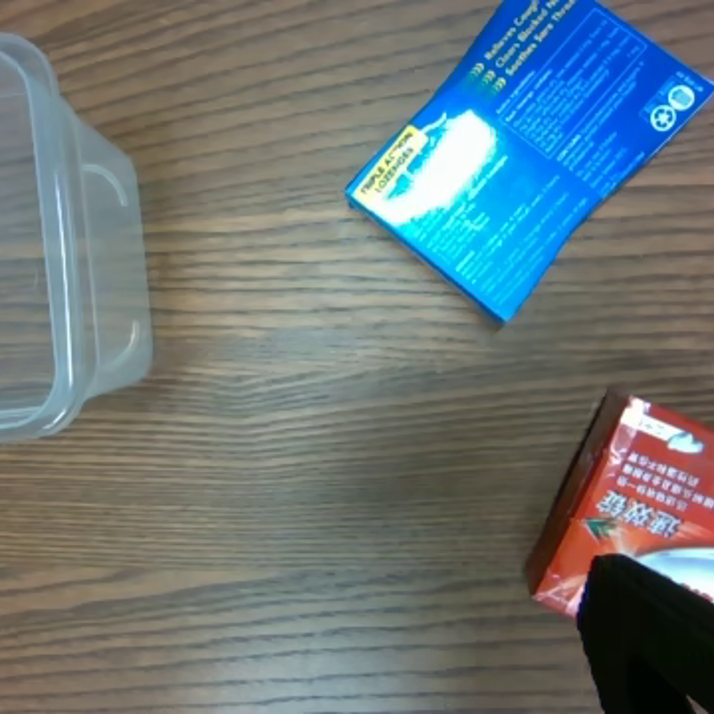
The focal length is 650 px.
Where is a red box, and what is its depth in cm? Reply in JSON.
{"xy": [683, 498], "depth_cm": 22.8}
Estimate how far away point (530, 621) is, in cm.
27.3
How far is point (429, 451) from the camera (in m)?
0.280
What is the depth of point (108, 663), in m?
0.313
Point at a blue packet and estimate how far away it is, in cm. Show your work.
Location: (564, 100)
Opposite edges: (451, 75), (602, 202)
Size in pixels = √((602 − 451)² + (202 − 75)²) = 197 px
Physical size ≈ 7.3 cm
Depth = focal length × physical size / size in pixels = 650 × 7.3 / 197 = 24.1 cm
